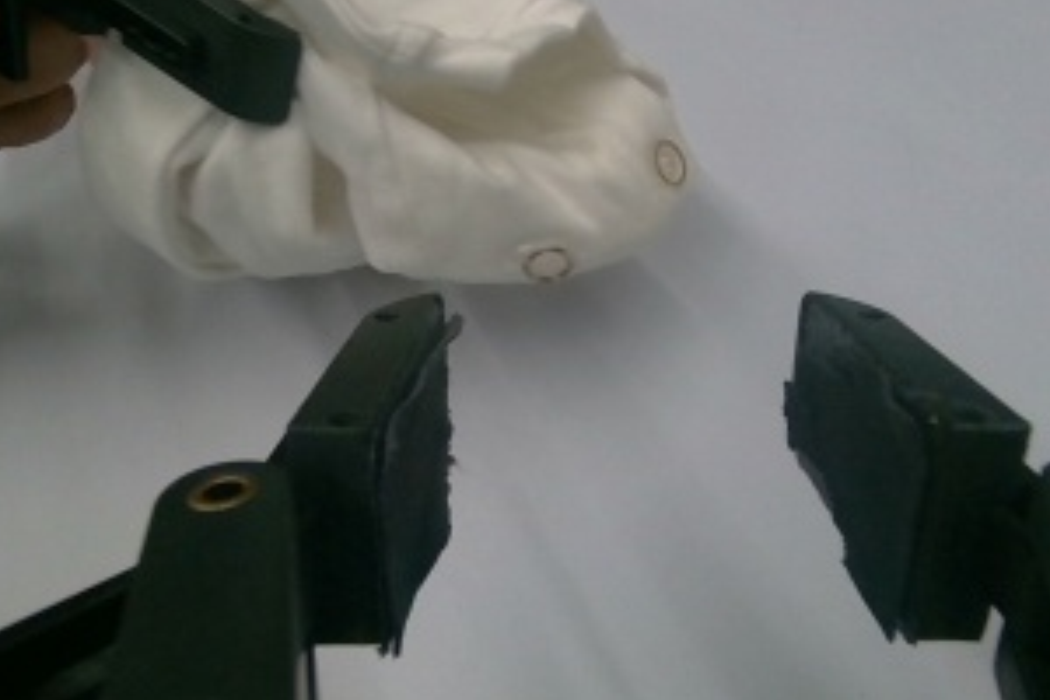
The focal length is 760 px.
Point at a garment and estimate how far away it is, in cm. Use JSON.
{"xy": [474, 155], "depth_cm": 17.4}
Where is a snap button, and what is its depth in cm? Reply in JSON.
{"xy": [670, 162], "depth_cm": 19.4}
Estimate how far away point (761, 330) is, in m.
0.216
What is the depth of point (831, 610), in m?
0.167
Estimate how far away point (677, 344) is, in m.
0.218
